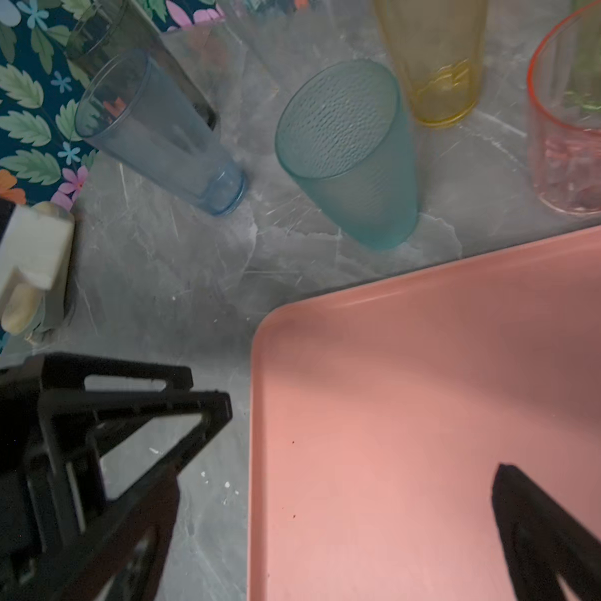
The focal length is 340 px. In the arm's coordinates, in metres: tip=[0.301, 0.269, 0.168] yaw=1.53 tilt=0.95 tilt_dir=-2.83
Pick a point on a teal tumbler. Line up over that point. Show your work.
Teal tumbler: at (372, 191)
Where the gripper would land: (429, 460)
Error right in the picture ≈ -0.001 m
Error up in the picture ≈ 0.139 m
Picture right, in the arm's axes = (cos(yaw), sin(yaw)) = (cos(1.53), sin(1.53)) = (0.041, 0.999)
Picture up, in the arm's axes = (-sin(yaw), cos(yaw)) = (-0.999, 0.041)
Move = error right × picture right + error up × picture up = -0.001 × (0.041, 0.999) + 0.139 × (-0.999, 0.041) = (-0.139, 0.005) m
Target = tip + move = (0.301, 0.269) + (-0.139, 0.005) = (0.162, 0.274) m
Length of the move = √((-0.139)² + 0.005²) = 0.139 m
Lined up already (within 0.02 m)? 0.139 ≥ 0.02, so no
